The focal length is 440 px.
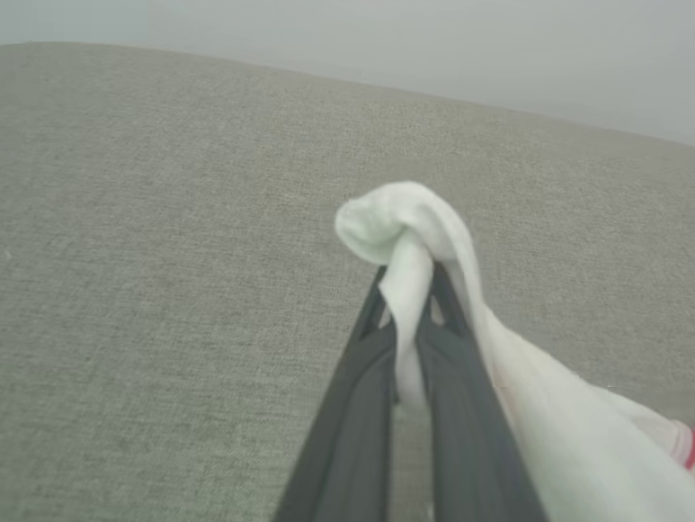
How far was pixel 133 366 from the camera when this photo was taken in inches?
7.09

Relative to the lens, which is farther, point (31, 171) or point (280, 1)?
point (280, 1)

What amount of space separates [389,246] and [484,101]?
527mm

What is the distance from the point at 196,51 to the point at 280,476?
0.550 metres

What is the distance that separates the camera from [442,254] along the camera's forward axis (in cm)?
8.7

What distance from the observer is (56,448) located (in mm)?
162

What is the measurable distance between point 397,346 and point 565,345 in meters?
0.147

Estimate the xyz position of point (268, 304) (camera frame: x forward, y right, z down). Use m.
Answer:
(0.199, -0.033, 0.018)

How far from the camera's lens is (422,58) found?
523mm

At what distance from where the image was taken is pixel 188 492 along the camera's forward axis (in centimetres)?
15.3

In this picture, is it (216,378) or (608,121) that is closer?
(216,378)

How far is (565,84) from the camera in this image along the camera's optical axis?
0.514 metres

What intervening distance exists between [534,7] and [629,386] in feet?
1.508

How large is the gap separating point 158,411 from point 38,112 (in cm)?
23.7

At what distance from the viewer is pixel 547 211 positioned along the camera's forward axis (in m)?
0.257

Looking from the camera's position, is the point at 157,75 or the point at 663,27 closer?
the point at 157,75

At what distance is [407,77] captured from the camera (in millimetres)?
543

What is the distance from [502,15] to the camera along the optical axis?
0.473m

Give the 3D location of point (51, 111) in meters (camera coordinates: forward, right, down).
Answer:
(0.305, -0.186, -0.096)

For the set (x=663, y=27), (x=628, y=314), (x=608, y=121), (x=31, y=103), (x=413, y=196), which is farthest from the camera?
(x=608, y=121)

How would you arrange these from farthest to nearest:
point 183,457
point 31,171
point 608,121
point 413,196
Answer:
point 608,121 > point 31,171 > point 183,457 > point 413,196

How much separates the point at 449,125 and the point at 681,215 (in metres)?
0.183

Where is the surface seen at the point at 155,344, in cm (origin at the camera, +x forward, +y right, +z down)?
(18.6, -7.3, 3.2)
